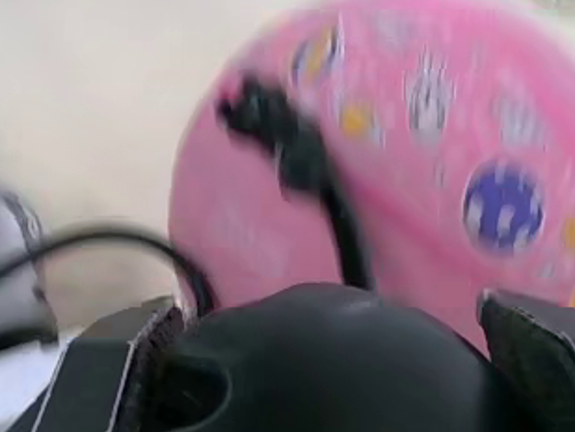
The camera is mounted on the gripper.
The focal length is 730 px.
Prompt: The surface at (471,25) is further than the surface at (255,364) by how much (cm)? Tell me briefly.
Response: Something like 16.1 cm.

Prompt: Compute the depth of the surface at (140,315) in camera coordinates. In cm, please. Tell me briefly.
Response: About 8.3 cm.

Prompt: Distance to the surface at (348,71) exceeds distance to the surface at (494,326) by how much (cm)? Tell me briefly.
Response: Something like 13.3 cm.

